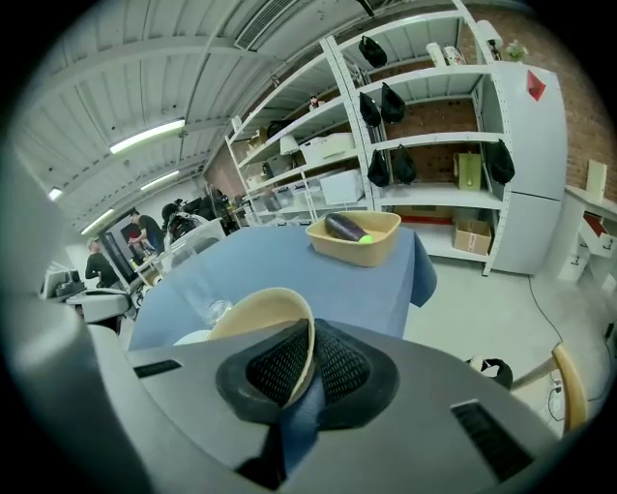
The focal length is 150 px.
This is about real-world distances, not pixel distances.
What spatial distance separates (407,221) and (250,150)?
215.0 cm

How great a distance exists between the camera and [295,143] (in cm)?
135.7

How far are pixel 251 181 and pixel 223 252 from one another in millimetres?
1930

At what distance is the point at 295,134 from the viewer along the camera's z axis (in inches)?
54.50

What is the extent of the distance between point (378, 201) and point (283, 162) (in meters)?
1.17

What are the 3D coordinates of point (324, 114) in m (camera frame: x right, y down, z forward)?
(0.135, -1.153, 1.012)

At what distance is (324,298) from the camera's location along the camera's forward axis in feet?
0.62

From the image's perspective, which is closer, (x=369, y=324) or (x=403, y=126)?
(x=369, y=324)

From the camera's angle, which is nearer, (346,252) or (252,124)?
(346,252)

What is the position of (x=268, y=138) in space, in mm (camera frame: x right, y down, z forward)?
(-463, -1248, 1418)

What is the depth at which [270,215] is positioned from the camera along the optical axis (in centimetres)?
248.0

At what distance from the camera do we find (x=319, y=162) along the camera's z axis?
4.177ft

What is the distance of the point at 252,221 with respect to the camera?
9.502ft

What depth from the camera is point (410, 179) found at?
0.80 metres

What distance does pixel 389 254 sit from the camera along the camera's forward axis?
0.22 meters

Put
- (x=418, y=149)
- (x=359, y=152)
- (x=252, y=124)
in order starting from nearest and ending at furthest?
(x=359, y=152) → (x=418, y=149) → (x=252, y=124)

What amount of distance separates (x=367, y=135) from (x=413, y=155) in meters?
0.70

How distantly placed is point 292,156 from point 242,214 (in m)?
2.32

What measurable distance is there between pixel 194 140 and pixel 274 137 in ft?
10.54

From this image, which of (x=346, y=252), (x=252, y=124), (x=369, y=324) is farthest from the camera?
(x=252, y=124)

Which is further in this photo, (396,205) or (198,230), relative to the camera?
(396,205)

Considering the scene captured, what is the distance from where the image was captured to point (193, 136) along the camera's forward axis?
96.07 inches

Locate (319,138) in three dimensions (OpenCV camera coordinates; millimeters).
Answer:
(101, -1026, 1185)
